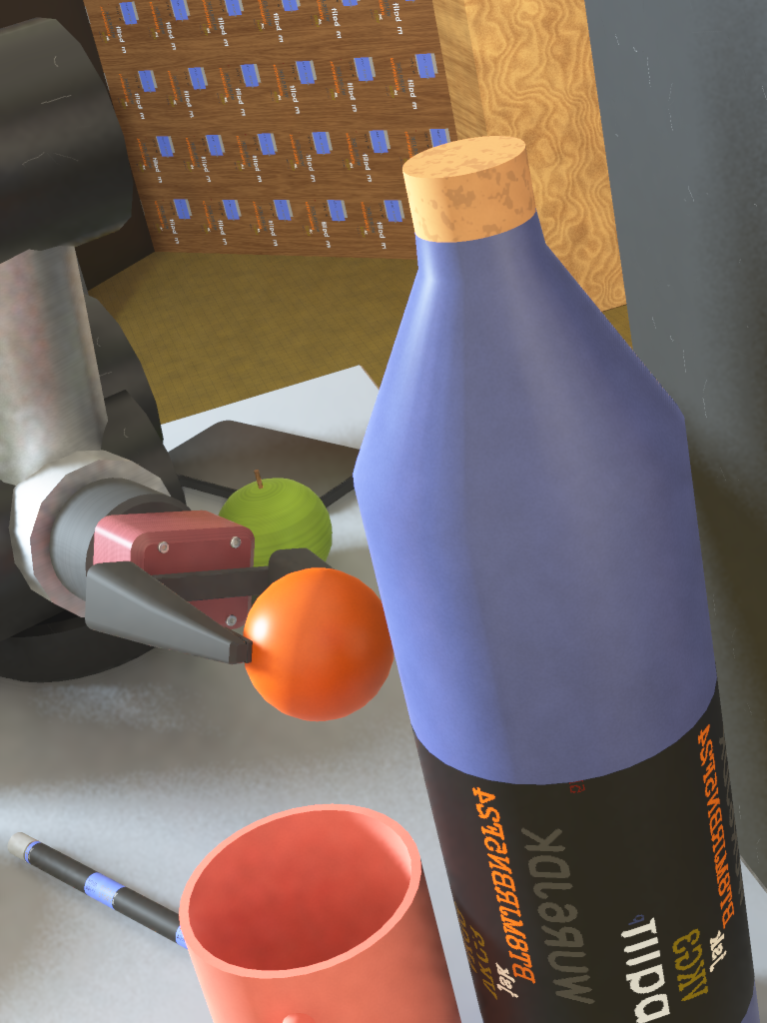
camera proximity the phone seen at x=267, y=451 vs the ball seen at x=319, y=644: the ball
the bottle seen at x=551, y=624 z-depth: 39 centimetres
distance camera to the pen seen at x=98, y=886: 64 centimetres
